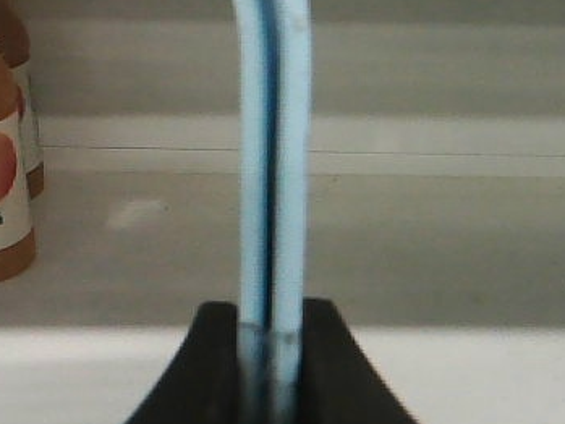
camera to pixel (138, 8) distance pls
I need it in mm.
588 millimetres

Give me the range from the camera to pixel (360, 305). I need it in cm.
50.8 centimetres

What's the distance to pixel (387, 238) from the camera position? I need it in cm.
57.5 centimetres

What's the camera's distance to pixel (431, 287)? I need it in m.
0.526 metres

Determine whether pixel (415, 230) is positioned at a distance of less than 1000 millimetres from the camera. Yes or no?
yes

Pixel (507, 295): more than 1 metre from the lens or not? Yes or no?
no

